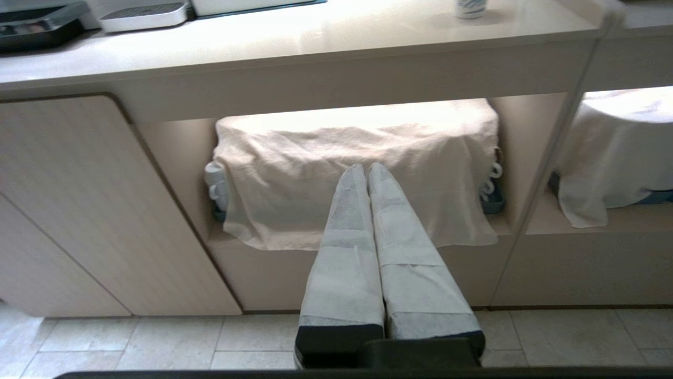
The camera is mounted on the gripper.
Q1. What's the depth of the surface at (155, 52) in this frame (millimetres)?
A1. 641 mm

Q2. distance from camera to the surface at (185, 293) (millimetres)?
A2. 1096 mm

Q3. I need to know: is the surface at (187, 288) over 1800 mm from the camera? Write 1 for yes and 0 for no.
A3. 0

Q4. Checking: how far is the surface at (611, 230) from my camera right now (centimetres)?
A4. 84.7 cm

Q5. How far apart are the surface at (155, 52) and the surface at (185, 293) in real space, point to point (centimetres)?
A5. 75.8 cm

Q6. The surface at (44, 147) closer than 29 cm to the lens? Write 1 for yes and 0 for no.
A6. 0

